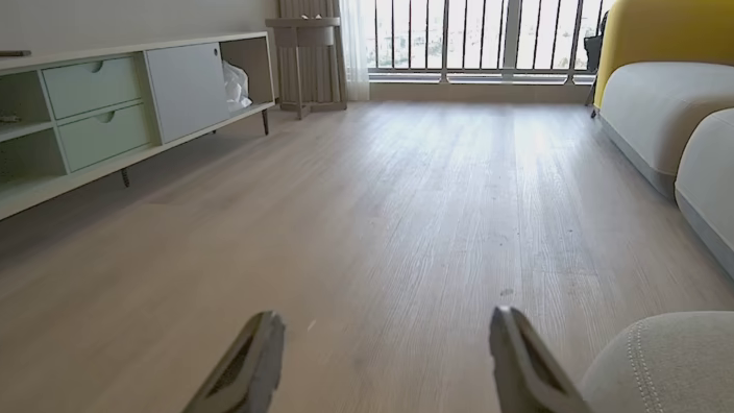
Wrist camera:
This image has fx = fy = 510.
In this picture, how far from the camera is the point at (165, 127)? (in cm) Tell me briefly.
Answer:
In camera coordinates, the point at (165, 127) has a depth of 178 centimeters.
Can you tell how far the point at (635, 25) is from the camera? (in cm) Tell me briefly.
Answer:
In this image, the depth of the point at (635, 25) is roughly 230 centimeters.
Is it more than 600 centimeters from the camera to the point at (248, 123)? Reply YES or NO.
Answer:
NO
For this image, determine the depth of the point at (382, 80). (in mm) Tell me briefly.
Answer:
In this image, the depth of the point at (382, 80) is roughly 3484 millimeters.
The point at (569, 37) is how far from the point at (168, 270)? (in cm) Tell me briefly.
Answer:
The distance separating the point at (168, 270) and the point at (569, 37) is roughly 291 centimeters.
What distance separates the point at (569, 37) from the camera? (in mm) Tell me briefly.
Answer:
The estimated depth of the point at (569, 37) from the camera is 3251 millimeters.
